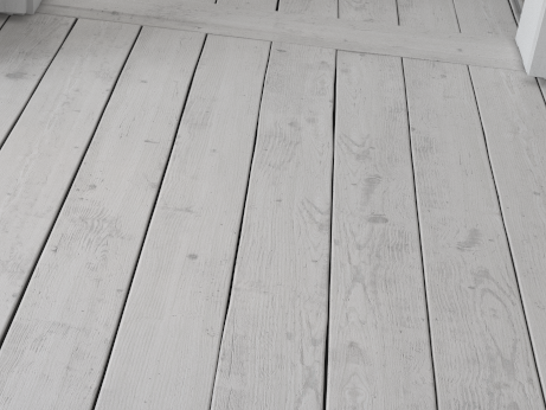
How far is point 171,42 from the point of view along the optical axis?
2.69 meters

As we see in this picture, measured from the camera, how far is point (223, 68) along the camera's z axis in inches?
102

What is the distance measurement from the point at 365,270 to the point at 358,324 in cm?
16

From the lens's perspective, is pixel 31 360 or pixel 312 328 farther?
pixel 312 328

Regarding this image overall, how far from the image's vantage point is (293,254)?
1968mm

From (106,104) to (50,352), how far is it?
2.80 ft

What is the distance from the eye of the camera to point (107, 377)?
1641 millimetres

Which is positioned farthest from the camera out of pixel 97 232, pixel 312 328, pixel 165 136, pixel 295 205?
pixel 165 136

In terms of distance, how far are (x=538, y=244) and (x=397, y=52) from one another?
34.0 inches

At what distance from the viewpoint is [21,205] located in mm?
2002

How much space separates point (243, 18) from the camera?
2859mm

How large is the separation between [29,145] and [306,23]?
0.99 metres

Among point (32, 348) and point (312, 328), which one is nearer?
point (32, 348)

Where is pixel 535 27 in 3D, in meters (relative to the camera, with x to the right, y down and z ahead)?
(0.67, -0.45, 2.71)

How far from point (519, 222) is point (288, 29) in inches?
37.9

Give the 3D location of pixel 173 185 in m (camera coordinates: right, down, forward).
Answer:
(-0.20, -0.04, 2.12)

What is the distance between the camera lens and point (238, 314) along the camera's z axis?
5.91 ft

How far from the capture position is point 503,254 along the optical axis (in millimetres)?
2045

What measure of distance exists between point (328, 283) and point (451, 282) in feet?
0.73

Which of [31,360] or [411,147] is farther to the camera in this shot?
[411,147]

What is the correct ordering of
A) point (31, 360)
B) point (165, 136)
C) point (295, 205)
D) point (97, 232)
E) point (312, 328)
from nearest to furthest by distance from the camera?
point (31, 360)
point (312, 328)
point (97, 232)
point (295, 205)
point (165, 136)

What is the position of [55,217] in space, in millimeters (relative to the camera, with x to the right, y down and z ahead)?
(-415, 24, 1986)

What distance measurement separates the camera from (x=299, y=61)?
2681 mm
